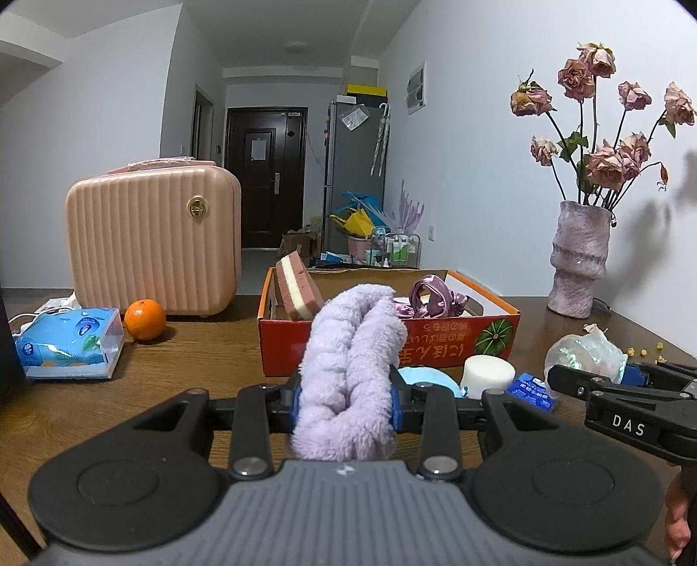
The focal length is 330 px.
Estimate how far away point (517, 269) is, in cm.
112.3
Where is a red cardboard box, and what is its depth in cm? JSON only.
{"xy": [441, 344], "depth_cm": 37.8}
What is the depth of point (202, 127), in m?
3.389
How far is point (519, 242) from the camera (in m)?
1.106
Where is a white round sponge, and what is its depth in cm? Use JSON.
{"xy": [486, 372], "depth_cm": 32.5}
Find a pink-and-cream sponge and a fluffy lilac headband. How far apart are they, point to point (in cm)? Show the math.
Pink-and-cream sponge: pixel (299, 287), depth: about 35.2 cm
Fluffy lilac headband: pixel (353, 361), depth: about 12.5 cm
Difference across the image: about 6.3 cm
Depth difference = 35.2 - 12.5 = 22.7 cm
Straight-line distance = sqrt(difference across the image^2 + depth difference^2) = sqrt(6.3^2 + 22.7^2) = 23.6 cm
